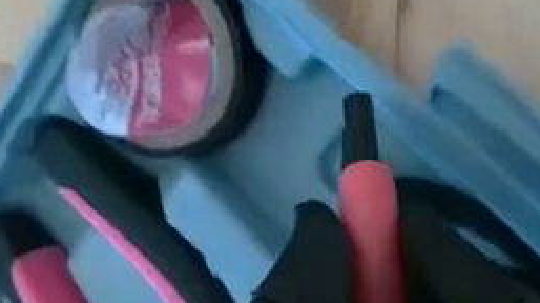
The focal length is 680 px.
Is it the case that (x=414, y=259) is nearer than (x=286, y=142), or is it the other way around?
(x=414, y=259)

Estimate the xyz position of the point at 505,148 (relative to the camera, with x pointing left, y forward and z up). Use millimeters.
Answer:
(-40, 115, 1)

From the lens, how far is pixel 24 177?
17.2 centimetres

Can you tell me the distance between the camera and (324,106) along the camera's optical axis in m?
0.14

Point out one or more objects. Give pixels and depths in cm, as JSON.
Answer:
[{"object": "round tape measure", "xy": [154, 66], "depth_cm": 14.4}]

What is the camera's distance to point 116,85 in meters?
0.15

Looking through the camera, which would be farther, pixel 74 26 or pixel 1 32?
pixel 1 32

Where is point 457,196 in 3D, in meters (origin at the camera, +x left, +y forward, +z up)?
(-0.034, 0.121, -0.008)

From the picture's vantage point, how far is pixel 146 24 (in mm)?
145

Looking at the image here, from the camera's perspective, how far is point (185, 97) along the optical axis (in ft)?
0.47

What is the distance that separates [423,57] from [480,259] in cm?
6.9

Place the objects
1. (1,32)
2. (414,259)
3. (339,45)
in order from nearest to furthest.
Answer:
(414,259)
(339,45)
(1,32)

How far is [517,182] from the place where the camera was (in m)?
0.11

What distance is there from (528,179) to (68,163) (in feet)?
0.33

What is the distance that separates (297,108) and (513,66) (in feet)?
0.15

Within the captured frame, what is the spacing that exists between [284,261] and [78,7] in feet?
0.31

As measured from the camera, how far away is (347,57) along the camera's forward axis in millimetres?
128

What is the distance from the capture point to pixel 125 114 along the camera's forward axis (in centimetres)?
14.6
